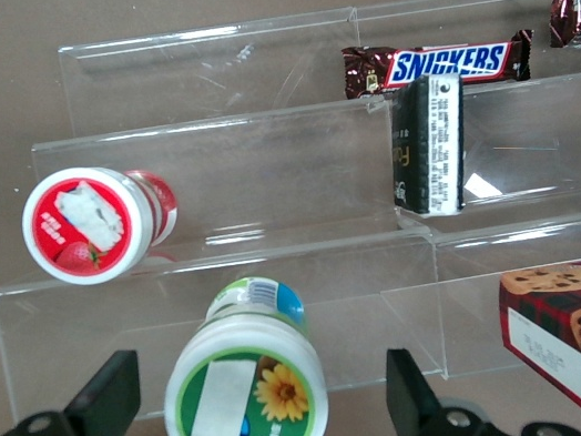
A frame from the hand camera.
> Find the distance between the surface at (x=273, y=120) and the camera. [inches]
about 14in
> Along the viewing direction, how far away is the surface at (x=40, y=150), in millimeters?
about 328mm
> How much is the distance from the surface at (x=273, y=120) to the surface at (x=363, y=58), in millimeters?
about 89mm
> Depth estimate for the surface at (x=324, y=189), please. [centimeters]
about 36cm
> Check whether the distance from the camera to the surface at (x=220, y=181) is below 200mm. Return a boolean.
false
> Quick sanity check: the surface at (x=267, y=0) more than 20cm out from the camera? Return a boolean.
true
